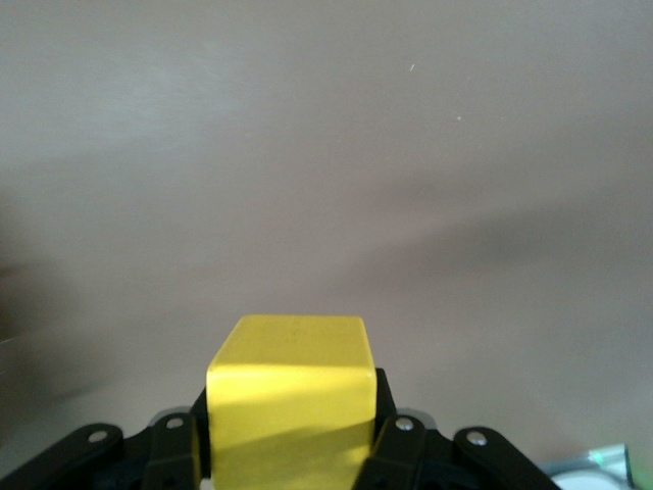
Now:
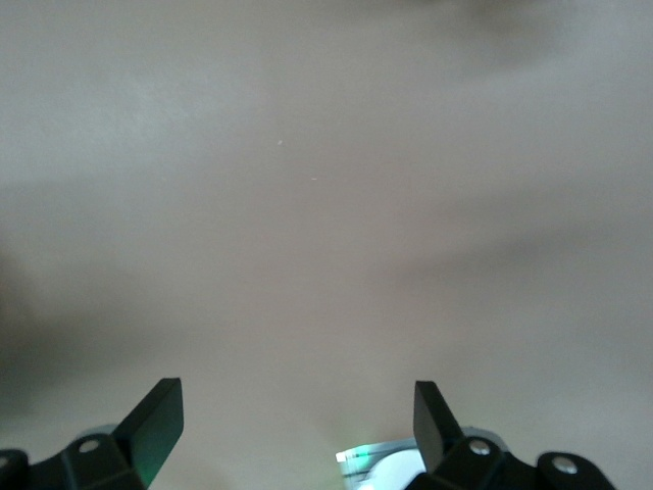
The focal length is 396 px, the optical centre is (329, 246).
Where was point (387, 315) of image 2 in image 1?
[556, 299]
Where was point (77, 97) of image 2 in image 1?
[121, 26]
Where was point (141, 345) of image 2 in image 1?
hidden
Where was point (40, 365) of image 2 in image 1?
[99, 401]
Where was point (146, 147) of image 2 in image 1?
[223, 91]
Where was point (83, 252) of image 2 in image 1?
[144, 248]
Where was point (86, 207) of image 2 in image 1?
[144, 186]
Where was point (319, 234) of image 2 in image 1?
[468, 195]
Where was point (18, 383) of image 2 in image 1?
[74, 424]
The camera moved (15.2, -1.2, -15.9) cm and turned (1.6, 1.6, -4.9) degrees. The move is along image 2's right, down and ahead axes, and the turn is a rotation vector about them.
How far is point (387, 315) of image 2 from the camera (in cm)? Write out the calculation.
In image 1: (556, 299)
Lens distortion: small
Corrected for the turn = (556, 299) rotated by (-1.6, -1.6, 4.9) degrees = (537, 328)
Disparity in x = 537 - 387 = 150 px
Pixels from centre = 537 - 329 = 208 px
Depth = (focal length · move right - pixels from centre · move ahead) / disparity = (396 · 15.2 - 208 · (-15.9)) / 150 = (6019.2 - (-3307.2)) / 150 = 9326.4 / 150 = 62.2 cm
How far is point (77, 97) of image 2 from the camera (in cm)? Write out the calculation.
In image 1: (121, 26)
Lens distortion: small
Corrected for the turn = (121, 26) rotated by (-1.6, -1.6, 4.9) degrees = (129, 20)
Disparity in y = 20 - 97 = -77 px
Pixels from centre = 20 - 246 = -226 px
Depth = (focal length · move down - pixels from centre · move ahead) / disparity = (396 · (-1.2) - (-226) · (-15.9)) / (-77) = (-475.2 - 3593.4) / (-77) = -4068.6 / (-77) = 52.8 cm
